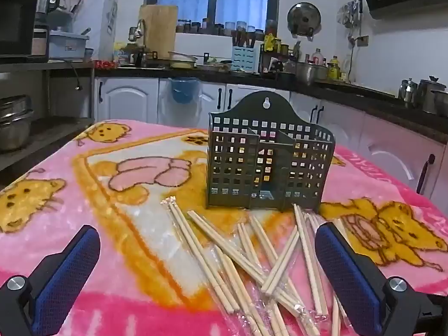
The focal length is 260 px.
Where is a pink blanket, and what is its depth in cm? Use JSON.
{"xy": [145, 330], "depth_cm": 16.6}
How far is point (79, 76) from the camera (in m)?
1.51
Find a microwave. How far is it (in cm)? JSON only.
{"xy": [2, 23], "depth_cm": 60.5}
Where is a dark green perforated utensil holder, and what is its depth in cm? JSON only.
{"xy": [268, 158], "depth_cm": 37.4}
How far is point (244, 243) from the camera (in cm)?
28.2
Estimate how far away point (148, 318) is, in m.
0.18
